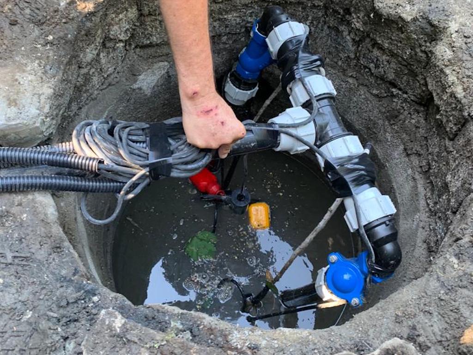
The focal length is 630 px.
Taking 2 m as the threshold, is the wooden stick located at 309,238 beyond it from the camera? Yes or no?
no

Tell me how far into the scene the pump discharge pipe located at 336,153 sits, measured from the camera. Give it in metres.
~1.24 m

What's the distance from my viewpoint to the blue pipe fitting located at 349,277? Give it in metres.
~1.19 m

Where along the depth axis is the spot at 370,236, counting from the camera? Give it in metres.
~1.21 m

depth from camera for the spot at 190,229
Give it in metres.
~1.57 m

